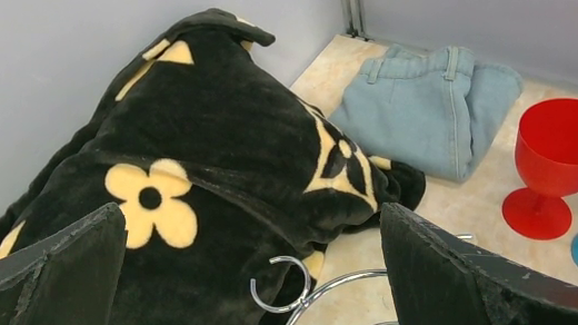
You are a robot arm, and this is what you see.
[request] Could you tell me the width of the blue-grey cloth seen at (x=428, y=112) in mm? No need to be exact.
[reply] 234 millimetres
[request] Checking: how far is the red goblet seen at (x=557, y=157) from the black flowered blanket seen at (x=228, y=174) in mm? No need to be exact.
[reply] 336 millimetres
